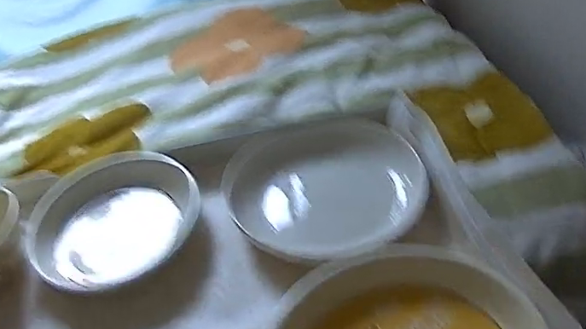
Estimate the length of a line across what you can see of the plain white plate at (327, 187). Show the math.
Real size ≈ 19.2 cm
Opposite edges: (227, 209), (426, 171)
Size in pixels = √((426 − 227)² + (209 − 171)²) = 203 px
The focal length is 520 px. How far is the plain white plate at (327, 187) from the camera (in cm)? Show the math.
Depth = focal length × real size / size in pixels = 520 × 19.2 / 203 = 49.2 cm
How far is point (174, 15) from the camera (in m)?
1.246
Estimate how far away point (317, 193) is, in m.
0.511
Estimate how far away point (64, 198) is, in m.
0.507
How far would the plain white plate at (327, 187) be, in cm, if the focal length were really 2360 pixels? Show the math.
Depth = focal length × real size / size in pixels = 2360 × 19.2 / 203 = 223.2 cm
